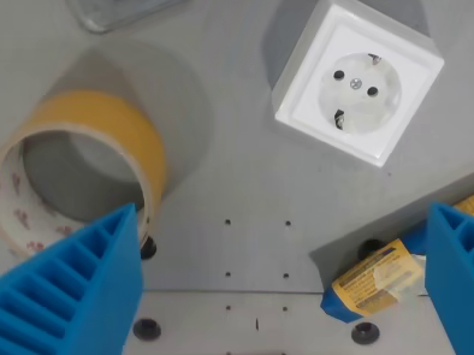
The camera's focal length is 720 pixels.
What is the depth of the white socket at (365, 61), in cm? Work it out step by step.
Actual span ≈ 6.9 cm
Opposite edges: (324, 141), (388, 17)
Span in the image = sqrt((388 - 324)^2 + (141 - 17)^2) = 140 px
Distance from the camera = focal length * actual span / span in the image = 720 * 6.9 / 140 = 35.5 cm
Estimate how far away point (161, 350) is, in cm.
47.5
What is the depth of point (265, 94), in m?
0.40
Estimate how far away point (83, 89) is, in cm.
39.5
